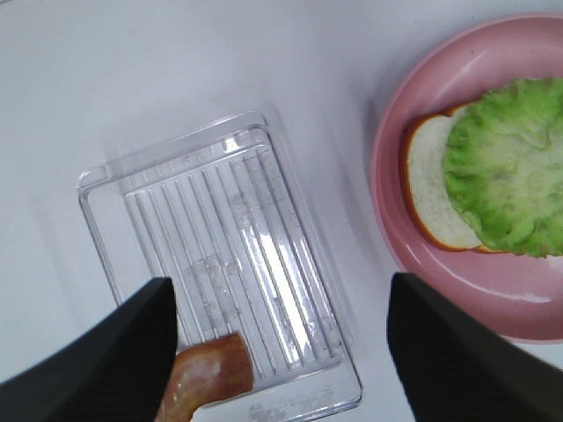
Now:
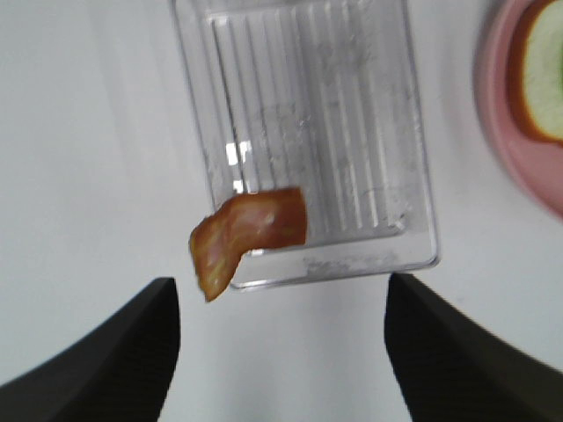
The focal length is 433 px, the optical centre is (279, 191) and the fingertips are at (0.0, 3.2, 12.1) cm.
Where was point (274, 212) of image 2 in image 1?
[219, 361]
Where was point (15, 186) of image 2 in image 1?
out of view
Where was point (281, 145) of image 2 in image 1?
[214, 294]
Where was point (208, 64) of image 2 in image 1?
[138, 232]
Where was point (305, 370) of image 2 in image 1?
out of view
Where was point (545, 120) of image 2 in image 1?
[443, 234]
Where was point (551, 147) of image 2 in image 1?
[464, 253]
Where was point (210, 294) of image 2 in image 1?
out of view
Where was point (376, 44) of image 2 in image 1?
[279, 187]
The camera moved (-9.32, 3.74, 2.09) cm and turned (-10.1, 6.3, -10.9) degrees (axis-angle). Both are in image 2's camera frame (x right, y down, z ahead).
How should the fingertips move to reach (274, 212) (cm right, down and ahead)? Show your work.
Match in image 1: (219, 361)
Lens distortion: small
With the camera's turn undone = (219, 361) rotated by (10.1, -6.3, 10.9) degrees = (150, 263)
Shift in x = 150 - 274 = -124 px
Pixels from centre = 150 - 279 = -129 px
Depth = (focal length × move right - pixels from centre × move ahead) / shift = (433 × (-9.32) - (-129) × 2.09) / (-124) = (-4035.56 - (-269.61)) / (-124) = -3765.95 / (-124) = 30.4 cm
Right of the camera = (x - centre x) × depth / focal length = (274 - 279) × 30.4 / 433 = -0.4 cm
Down from the camera = (y - centre y) × depth / focal length = (212 - 191) × 30.4 / 433 = 1.5 cm
Offset = (right, down, depth) - fingertips = (-0.4, 1.5, 30.4) - (0.0, 3.2, 12.1) = (-0.4, -1.7, 18.3) cm
If I closed now, would that point be between the fingertips? no
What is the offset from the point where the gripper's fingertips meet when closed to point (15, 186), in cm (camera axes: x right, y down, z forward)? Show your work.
Match in image 1: out of view, so can't triangulate
Depth ≈ 30.6 cm
Right of the camera ≈ -18.5 cm
Down from the camera ≈ -0.3 cm
Offset = (right, down, depth) - fingertips = (-18.5, -0.3, 30.6) - (0.0, 3.2, 12.1) = (-18.5, -3.5, 18.5) cm
If I closed now, would that point be between the fingertips? no
